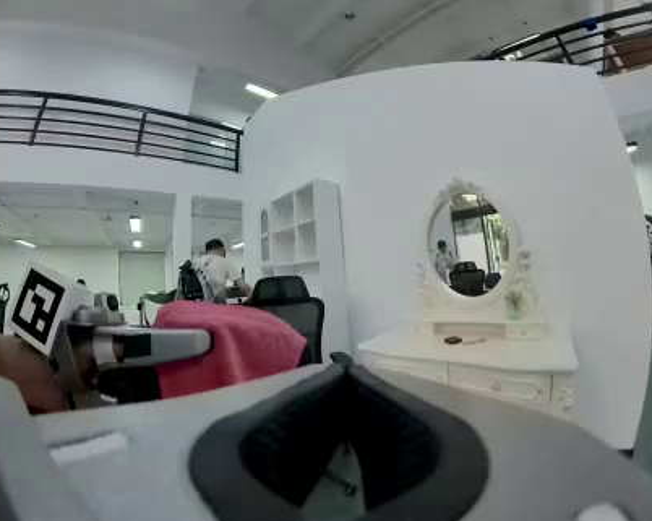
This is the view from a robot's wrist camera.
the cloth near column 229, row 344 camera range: 23.2 cm
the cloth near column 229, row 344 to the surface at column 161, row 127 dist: 420.1 cm
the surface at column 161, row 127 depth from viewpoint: 301.7 cm
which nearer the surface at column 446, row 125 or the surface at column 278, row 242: the surface at column 446, row 125
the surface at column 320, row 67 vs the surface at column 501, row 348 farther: the surface at column 320, row 67
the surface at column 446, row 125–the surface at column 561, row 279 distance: 111.3 cm
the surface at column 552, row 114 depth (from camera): 82.2 cm
